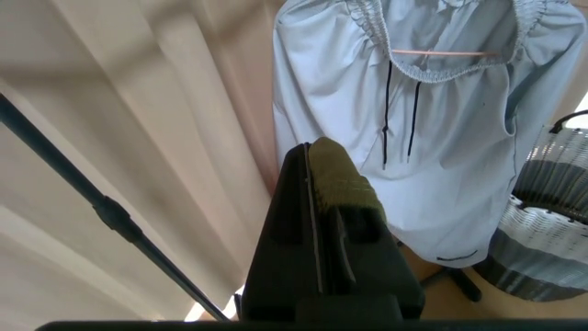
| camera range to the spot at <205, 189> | 29.2 inches |
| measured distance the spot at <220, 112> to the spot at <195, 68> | 4.2 inches |
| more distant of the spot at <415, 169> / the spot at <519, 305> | The spot at <519, 305> |
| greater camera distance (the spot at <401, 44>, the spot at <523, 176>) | The spot at <523, 176> |
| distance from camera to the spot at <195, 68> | 21.5 inches |
